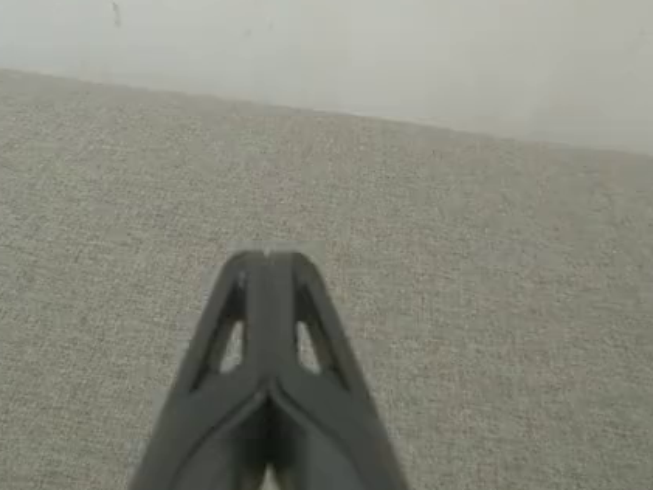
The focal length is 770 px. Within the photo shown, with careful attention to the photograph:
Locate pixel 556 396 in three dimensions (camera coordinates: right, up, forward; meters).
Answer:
(0.087, -0.057, 0.306)

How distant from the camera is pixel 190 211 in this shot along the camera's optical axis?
0.36m

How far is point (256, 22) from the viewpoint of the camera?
57.5 centimetres

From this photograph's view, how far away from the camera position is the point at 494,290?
348mm

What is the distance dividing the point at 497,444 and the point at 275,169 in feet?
0.61

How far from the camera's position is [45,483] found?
9.66 inches

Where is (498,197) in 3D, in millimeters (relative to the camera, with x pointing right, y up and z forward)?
(91, 26, 415)

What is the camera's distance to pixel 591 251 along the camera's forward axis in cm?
38.5

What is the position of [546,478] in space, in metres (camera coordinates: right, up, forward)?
(0.075, -0.080, 0.277)

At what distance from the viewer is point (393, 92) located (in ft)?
1.98

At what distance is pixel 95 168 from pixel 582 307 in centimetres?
24.2

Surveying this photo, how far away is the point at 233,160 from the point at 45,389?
6.90 inches

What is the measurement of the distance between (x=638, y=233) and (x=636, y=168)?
0.08 metres

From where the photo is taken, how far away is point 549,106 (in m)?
0.60

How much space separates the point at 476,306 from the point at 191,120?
8.22 inches

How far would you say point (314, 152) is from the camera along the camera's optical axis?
430 mm

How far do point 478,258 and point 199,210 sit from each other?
13.3 centimetres

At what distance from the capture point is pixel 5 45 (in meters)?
0.61
